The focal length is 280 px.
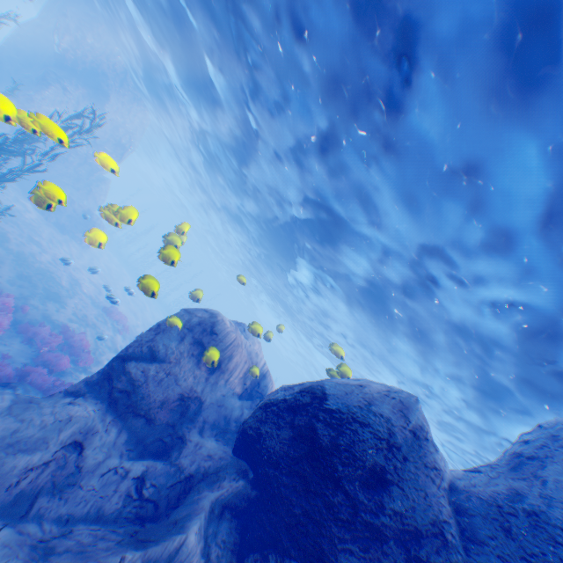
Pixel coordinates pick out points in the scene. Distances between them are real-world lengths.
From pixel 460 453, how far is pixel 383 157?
62.3 feet

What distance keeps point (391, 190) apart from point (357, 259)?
15.0 feet

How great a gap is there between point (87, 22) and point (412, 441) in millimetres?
31994

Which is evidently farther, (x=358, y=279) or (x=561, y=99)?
(x=358, y=279)

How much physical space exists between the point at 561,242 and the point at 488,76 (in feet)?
12.0

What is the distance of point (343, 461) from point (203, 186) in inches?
1085

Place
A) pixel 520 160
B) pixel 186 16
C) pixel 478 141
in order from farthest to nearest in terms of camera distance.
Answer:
1. pixel 186 16
2. pixel 478 141
3. pixel 520 160

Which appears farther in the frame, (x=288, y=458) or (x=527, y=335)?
(x=527, y=335)

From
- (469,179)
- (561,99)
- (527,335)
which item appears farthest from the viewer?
(527,335)

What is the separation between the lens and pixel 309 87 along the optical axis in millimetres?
8805

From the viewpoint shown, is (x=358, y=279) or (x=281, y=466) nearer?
(x=281, y=466)

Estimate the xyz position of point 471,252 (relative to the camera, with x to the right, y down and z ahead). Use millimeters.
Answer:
(5264, -794, 7816)

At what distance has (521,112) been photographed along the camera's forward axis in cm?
510

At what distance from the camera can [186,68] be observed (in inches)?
581

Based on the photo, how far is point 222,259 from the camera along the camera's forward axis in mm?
52094

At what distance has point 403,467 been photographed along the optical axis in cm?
518

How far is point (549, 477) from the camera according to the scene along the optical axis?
5.32 m

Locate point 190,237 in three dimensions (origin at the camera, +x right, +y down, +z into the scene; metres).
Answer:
(-24.97, -11.94, 77.19)

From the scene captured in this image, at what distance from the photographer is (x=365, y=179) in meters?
9.31

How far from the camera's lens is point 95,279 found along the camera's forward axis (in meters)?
24.0

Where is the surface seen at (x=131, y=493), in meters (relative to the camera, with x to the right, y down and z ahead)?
(-3.39, 4.79, 6.37)

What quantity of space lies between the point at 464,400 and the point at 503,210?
10.4 m

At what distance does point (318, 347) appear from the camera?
32250 mm
